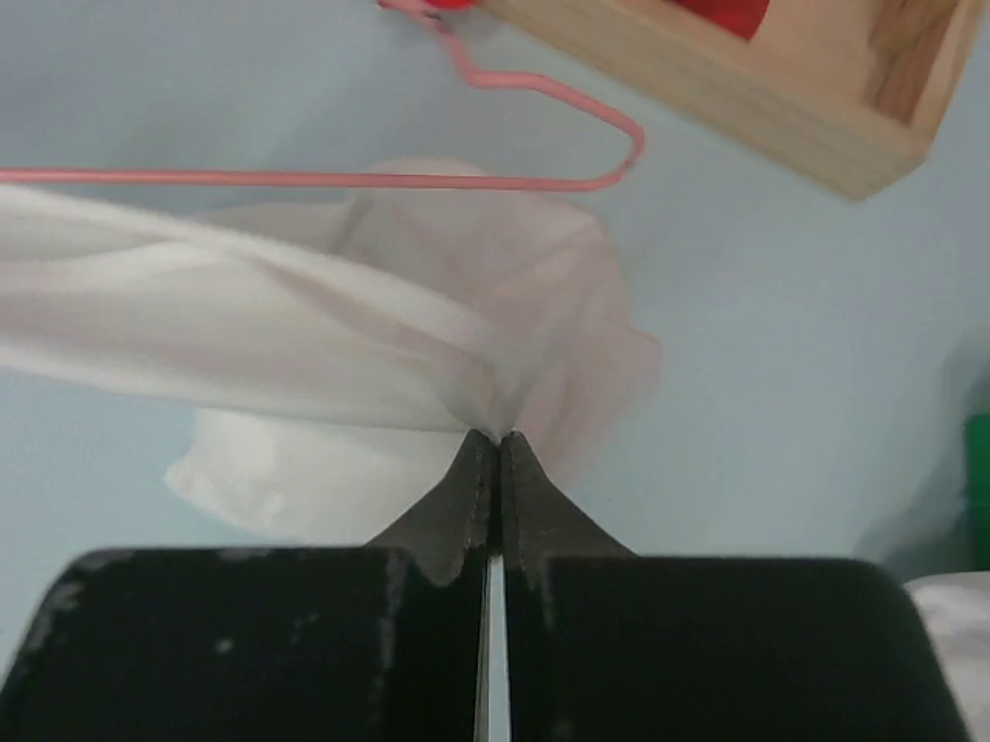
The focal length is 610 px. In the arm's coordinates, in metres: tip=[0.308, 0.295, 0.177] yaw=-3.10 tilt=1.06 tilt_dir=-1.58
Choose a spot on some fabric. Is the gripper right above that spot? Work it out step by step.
Fabric: pixel (310, 333)
Spot straight below the gripper: (475, 462)
Gap right in the picture ≈ -0.051 m
Gap up in the picture ≈ 0.032 m
Picture right, in the arm's axes = (cos(yaw), sin(yaw)) = (cos(-3.10), sin(-3.10)) = (-0.999, -0.042)
Picture up, in the arm's axes = (-sin(yaw), cos(yaw)) = (0.042, -0.999)
Move = gap right × picture right + gap up × picture up = -0.051 × (-0.999, -0.042) + 0.032 × (0.042, -0.999) = (0.052, -0.030) m
Target = tip + move = (0.308, 0.295) + (0.052, -0.030) = (0.360, 0.265) m
Distance to move = √(0.052² + (-0.030)²) = 0.060 m
Lined up (within 0.02 m)? 0.060 ≥ 0.02, so no
